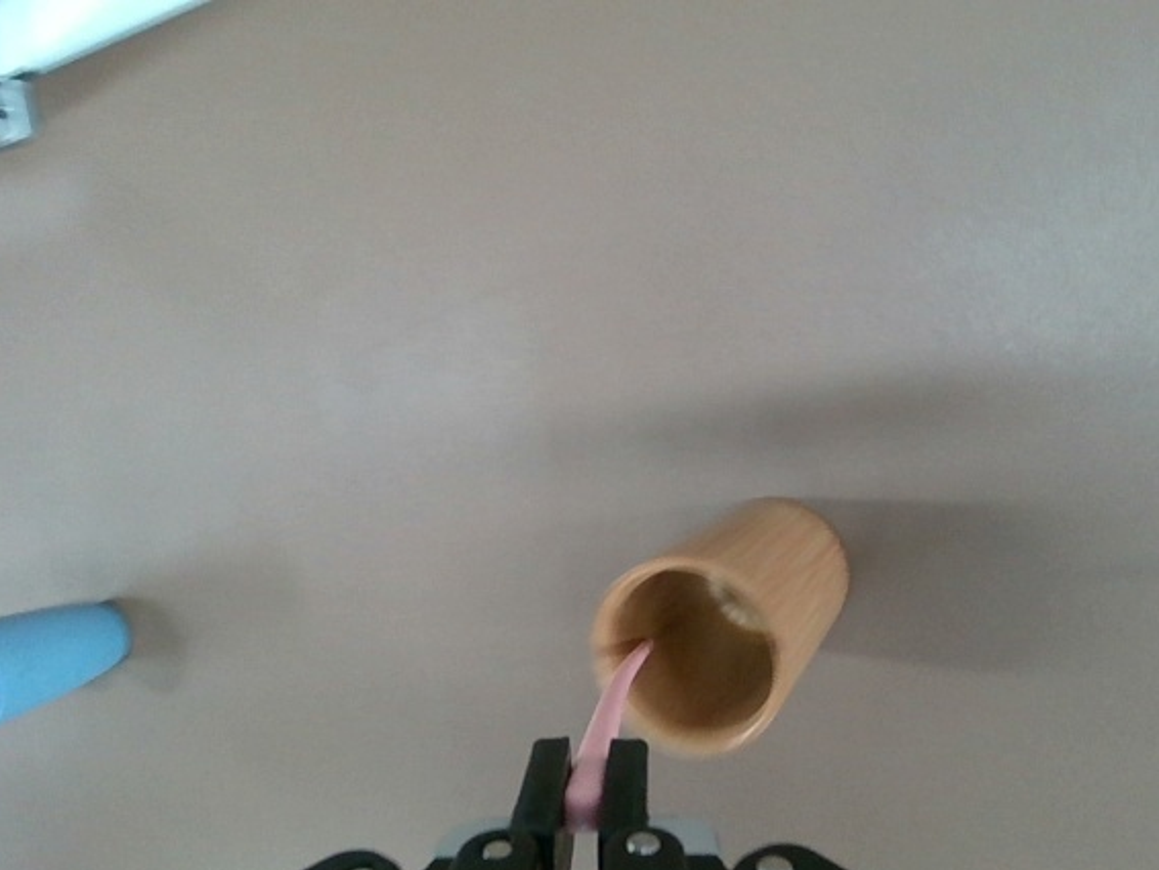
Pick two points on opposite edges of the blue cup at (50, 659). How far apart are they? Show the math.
Real size ≈ 6.8 cm
Edge pixels: (38, 611), (60, 696)
Apparent size = √((60 - 38)² + (696 - 611)²) = 88 px
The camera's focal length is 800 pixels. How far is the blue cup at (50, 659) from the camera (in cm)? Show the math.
Depth = focal length × real size / apparent size = 800 × 6.8 / 88 = 61.8 cm
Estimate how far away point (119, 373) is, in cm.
60.0
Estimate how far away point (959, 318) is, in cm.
36.2
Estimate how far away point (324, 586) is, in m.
0.555
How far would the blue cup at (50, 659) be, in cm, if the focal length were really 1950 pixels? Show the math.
Depth = focal length × real size / apparent size = 1950 × 6.8 / 88 = 150.7 cm
